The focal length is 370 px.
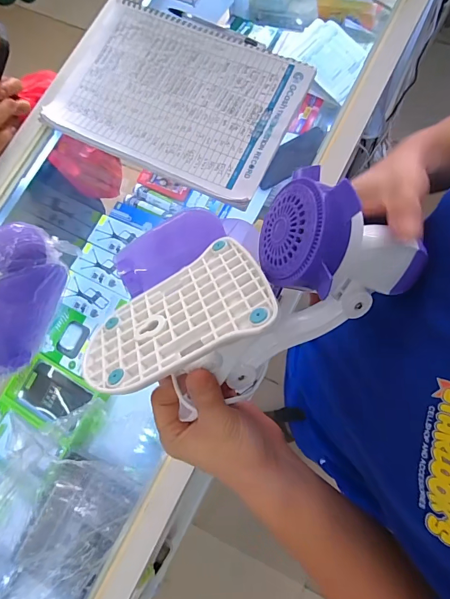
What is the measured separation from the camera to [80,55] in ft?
1.693

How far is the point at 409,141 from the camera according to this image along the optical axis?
319mm

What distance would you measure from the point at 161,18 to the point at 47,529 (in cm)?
78.1

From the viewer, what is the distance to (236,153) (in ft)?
1.471

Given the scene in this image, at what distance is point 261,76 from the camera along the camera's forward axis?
46.7 cm

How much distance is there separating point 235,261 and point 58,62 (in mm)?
2581

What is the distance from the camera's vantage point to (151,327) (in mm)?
260

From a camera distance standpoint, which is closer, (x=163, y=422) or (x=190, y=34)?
(x=163, y=422)

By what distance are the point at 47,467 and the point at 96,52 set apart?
2.118 feet

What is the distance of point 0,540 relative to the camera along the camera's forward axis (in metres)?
0.596

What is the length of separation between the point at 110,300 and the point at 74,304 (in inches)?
3.03

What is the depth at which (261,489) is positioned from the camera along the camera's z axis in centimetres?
27.8

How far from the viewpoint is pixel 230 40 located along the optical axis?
1.579ft

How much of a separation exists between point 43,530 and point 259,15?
1075mm

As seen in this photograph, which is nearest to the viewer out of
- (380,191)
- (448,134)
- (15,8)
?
(380,191)

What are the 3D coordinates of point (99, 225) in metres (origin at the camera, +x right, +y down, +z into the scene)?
(-0.238, -0.142, 0.724)

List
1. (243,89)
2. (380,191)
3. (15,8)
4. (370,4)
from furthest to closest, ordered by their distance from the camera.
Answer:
(15,8) → (370,4) → (243,89) → (380,191)

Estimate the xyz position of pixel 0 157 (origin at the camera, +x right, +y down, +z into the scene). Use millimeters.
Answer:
(-289, -186, 498)

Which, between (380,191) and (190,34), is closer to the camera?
(380,191)

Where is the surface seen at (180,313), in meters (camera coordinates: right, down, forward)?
(-0.030, 0.010, 0.261)

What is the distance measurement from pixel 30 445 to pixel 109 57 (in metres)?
0.622

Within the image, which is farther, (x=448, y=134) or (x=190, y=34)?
(x=190, y=34)

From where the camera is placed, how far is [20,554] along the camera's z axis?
0.589 meters
